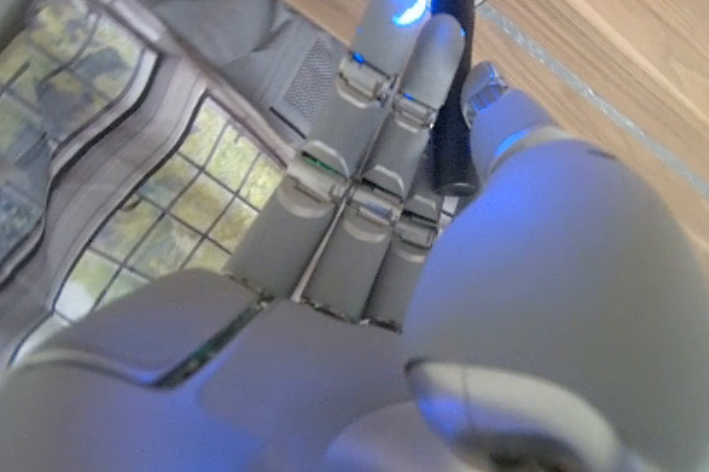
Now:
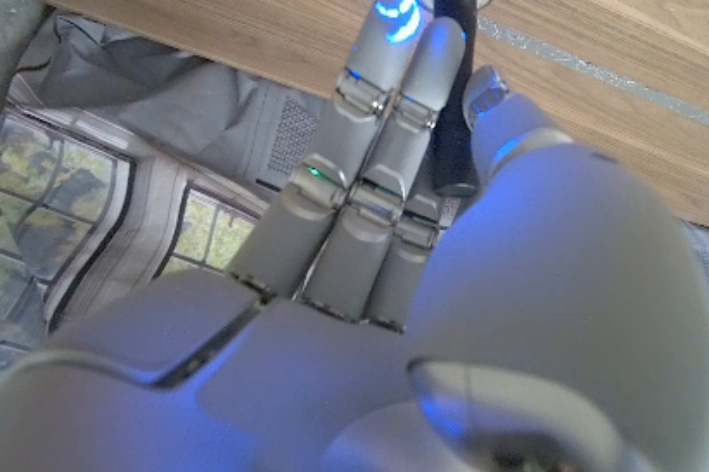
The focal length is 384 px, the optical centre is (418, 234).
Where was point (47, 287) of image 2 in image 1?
[57, 147]
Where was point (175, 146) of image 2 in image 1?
[202, 52]
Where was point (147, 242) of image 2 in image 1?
[156, 134]
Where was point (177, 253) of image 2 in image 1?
[181, 152]
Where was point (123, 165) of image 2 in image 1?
[150, 56]
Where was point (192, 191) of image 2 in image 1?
[208, 99]
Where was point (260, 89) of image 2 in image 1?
[293, 22]
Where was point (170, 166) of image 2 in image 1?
[193, 70]
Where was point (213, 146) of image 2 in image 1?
[237, 63]
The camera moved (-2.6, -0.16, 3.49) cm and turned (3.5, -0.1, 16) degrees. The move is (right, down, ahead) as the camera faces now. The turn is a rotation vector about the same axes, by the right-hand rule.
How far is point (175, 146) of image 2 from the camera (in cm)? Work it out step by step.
Match in image 1: (202, 52)
Lens distortion: small, but non-square pixels can throw off triangulation
Depth by eye ~ 50.7 cm
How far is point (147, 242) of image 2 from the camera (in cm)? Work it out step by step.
Match in image 1: (156, 134)
Lens distortion: small, but non-square pixels can throw off triangulation
Depth by eye ~ 48.6 cm
